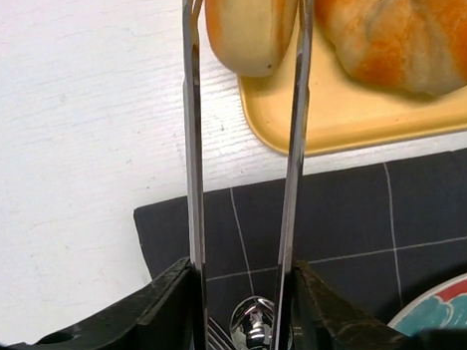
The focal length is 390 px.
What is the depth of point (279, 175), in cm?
25.4
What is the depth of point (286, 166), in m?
0.253
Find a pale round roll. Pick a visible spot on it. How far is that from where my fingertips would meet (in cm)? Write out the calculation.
Where the fingertips would meet: pixel (243, 268), depth ≈ 14.9 cm
Pale round roll: pixel (250, 15), depth ≈ 17.3 cm
Ahead = object depth - fingertip depth = 17.3 - 14.9 = 2.4 cm
Right of the fingertips ≈ 0.2 cm
Down from the fingertips ≈ -11.0 cm
Distance = sqrt(ahead^2 + right^2 + down^2) = sqrt(2.4^2 + 0.2^2 + (-11.0)^2) = 11.3 cm
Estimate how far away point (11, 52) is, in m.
0.259
